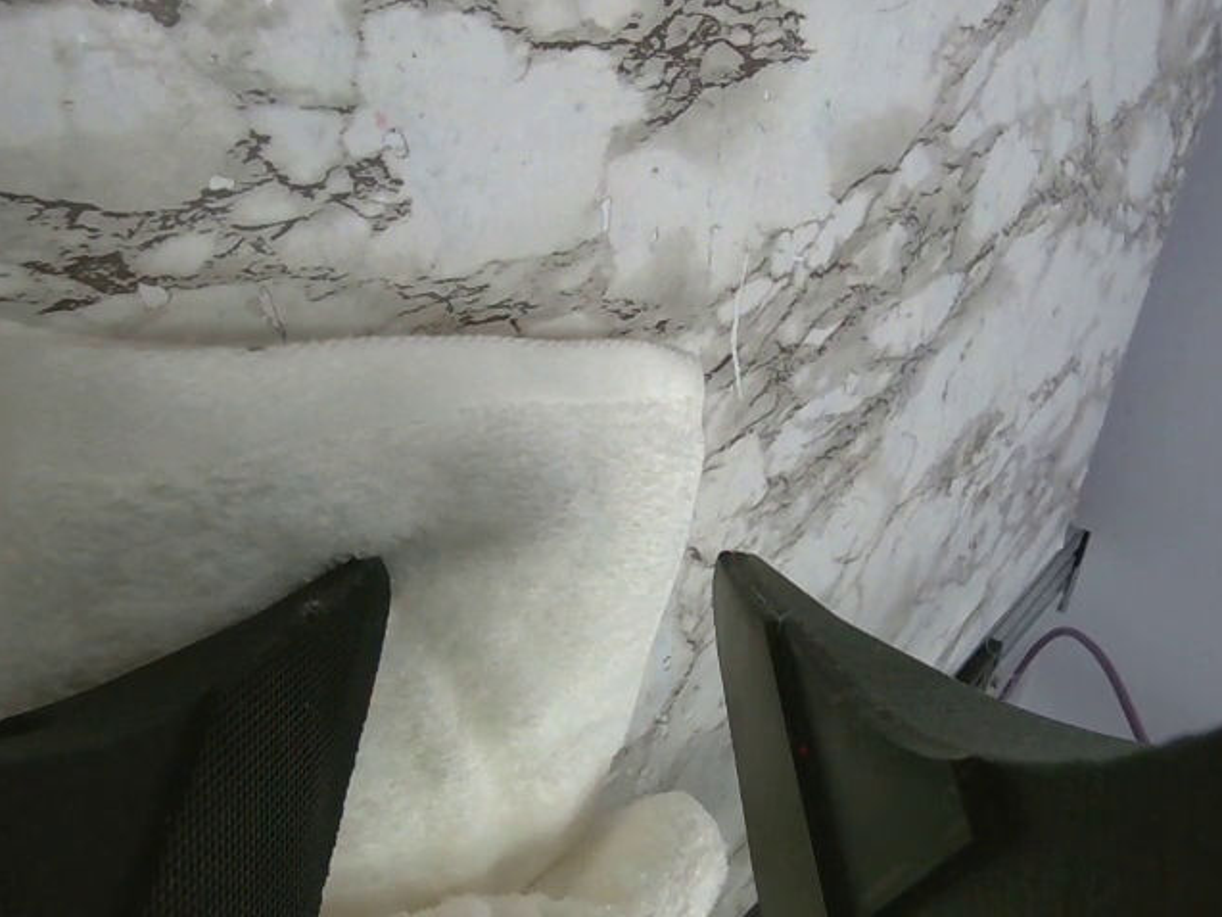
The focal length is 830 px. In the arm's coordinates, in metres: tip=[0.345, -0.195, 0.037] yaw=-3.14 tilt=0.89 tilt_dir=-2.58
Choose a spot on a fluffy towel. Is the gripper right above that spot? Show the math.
Fluffy towel: at (146, 480)
Going straight down, the gripper lands at: (500, 545)
Error right in the picture ≈ -0.058 m
Error up in the picture ≈ 0.034 m
Picture right, in the arm's axes = (cos(yaw), sin(yaw)) = (cos(-3.14), sin(-3.14)) = (-1.000, -0.002)
Picture up, in the arm's axes = (-sin(yaw), cos(yaw)) = (0.002, -1.000)
Move = error right × picture right + error up × picture up = -0.058 × (-1.000, -0.002) + 0.034 × (0.002, -1.000) = (0.058, -0.034) m
New position = tip + move = (0.345, -0.195) + (0.058, -0.034) = (0.403, -0.229) m
Distance to move = √(0.058² + (-0.034)²) = 0.067 m
Lined up (within 0.02 m)? 0.067 ≥ 0.02, so no
